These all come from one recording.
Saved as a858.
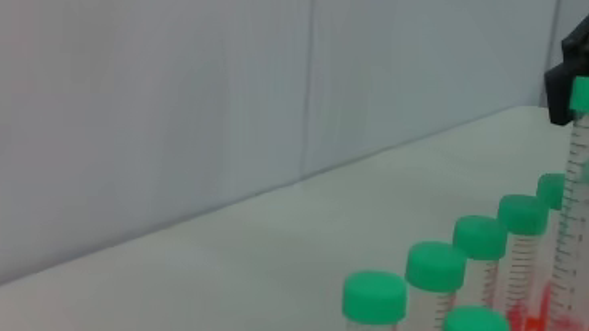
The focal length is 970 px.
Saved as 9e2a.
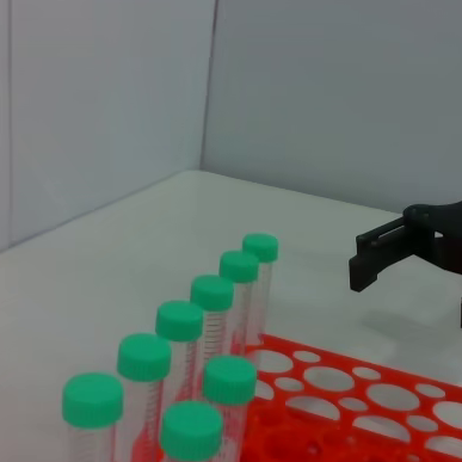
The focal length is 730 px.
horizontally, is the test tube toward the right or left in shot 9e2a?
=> Left
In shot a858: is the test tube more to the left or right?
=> Right
